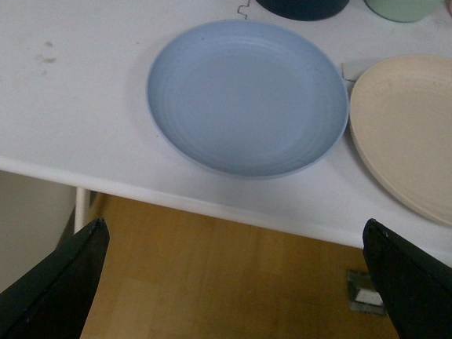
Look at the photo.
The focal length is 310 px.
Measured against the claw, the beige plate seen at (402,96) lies right.
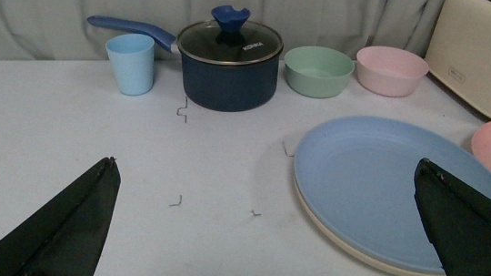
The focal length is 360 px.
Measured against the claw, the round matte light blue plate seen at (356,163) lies right.
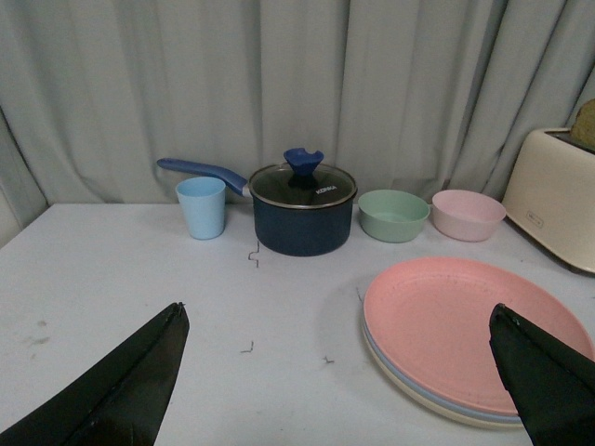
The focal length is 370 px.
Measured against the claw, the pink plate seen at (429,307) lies right.
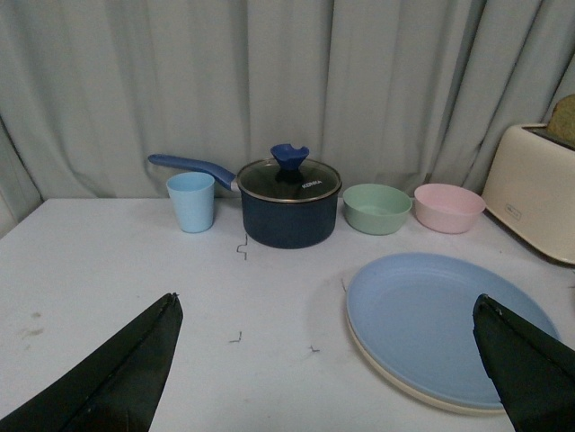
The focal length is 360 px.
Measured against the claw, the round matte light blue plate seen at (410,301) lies right.
